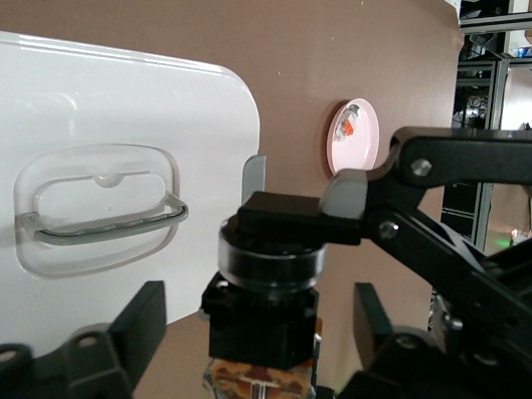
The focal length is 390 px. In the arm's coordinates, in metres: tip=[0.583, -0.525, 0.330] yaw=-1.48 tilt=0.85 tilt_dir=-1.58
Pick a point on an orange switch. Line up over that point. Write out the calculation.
Orange switch: at (262, 378)
Where the gripper would land: (259, 309)
Gap right in the picture ≈ -0.011 m
Gap up in the picture ≈ -0.020 m
Picture right, in the arm's axes = (cos(yaw), sin(yaw)) = (cos(-1.48), sin(-1.48)) = (0.091, -0.996)
Picture up, in the arm's axes = (-sin(yaw), cos(yaw)) = (0.996, 0.091)
Move = gap right * picture right + gap up * picture up = -0.011 * (0.091, -0.996) + (-0.020) * (0.996, 0.091) = (-0.021, 0.009) m
Target = tip + move = (0.583, -0.525) + (-0.021, 0.009) = (0.562, -0.516) m
Distance to move = sqrt((-0.021)^2 + 0.009^2) = 0.023 m
Already lined up (within 0.02 m)? 0.023 >= 0.02, so no
